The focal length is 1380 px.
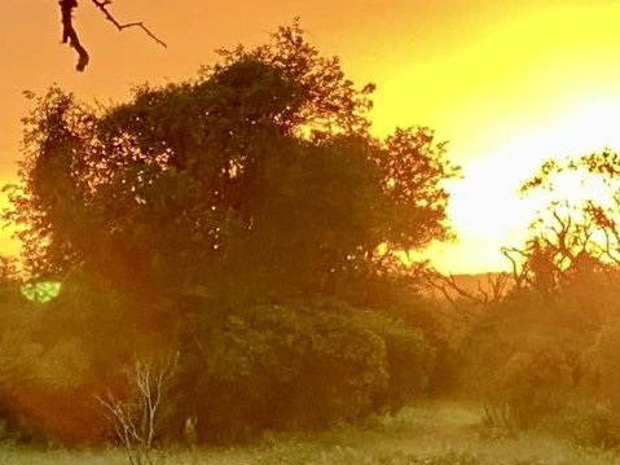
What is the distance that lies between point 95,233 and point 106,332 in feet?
11.9

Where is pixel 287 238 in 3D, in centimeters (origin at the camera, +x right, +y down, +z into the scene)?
(-84, 25, 5187)

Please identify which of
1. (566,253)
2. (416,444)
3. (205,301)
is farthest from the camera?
(566,253)

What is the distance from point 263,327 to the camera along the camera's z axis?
4852 centimetres

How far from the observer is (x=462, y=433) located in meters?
48.0

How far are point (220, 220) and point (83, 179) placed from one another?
5292mm

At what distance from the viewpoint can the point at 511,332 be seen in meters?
54.7

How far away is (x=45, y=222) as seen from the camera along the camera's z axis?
166 ft

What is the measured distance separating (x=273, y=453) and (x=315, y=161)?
1597 centimetres

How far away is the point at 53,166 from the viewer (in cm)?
5046

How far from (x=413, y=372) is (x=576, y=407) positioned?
27.0ft

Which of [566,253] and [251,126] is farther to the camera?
[566,253]

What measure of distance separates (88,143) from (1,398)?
1056 centimetres

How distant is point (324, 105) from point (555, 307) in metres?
13.4

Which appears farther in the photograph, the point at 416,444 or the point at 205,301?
the point at 205,301

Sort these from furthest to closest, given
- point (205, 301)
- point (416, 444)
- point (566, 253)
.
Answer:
point (566, 253) > point (205, 301) > point (416, 444)

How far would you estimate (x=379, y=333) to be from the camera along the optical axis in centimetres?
5074

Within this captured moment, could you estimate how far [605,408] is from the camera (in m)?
43.9

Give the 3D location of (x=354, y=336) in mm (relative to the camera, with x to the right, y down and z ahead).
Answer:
(1516, 3648, 49135)

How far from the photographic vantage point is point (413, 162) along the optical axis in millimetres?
58469

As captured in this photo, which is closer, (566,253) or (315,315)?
(315,315)

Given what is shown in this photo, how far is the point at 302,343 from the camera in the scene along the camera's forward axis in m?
48.2

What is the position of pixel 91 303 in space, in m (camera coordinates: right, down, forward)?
(-7.84, 2.56, 49.13)
